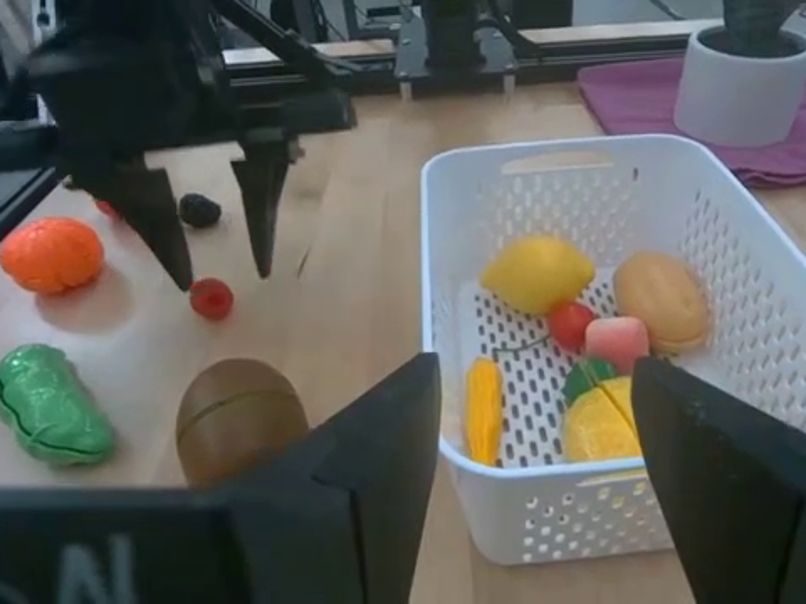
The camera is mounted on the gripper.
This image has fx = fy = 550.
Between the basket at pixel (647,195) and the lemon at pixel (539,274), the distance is 8.0 cm.
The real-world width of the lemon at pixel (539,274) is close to 4.6 cm.
